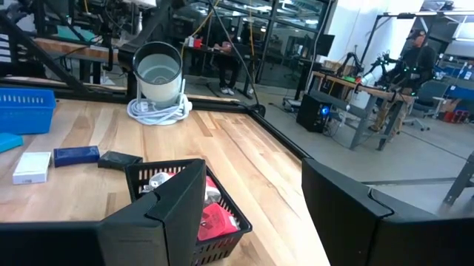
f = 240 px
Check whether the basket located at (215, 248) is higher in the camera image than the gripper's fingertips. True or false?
False.
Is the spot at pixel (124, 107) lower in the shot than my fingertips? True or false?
False.
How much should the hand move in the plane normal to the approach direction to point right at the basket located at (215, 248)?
Move 3.3 centimetres left and 14.7 centimetres down.
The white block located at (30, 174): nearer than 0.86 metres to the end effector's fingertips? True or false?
true
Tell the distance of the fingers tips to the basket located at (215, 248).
Looks like 17.9 centimetres.
